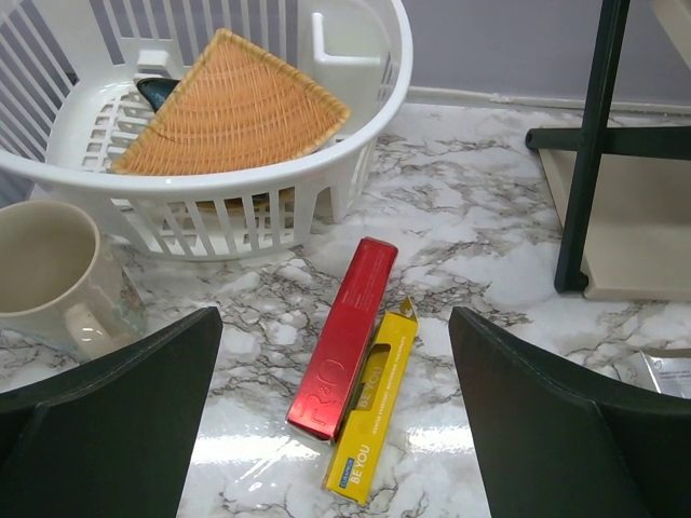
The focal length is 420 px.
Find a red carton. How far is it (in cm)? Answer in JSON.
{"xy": [320, 405], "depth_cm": 34.2}
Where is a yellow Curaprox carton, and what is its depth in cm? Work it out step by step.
Pixel: (358, 448)
Edges: (344, 495), (409, 299)
Size in the image = sqrt((409 - 344)^2 + (495 - 299)^2) = 206 px
True size: about 17.6 cm
Distance = focal length * true size / size in the image = 420 * 17.6 / 206 = 35.9 cm
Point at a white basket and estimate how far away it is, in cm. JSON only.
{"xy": [72, 54], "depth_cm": 49.3}
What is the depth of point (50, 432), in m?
0.067
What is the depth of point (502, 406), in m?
0.100
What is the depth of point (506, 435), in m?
0.098
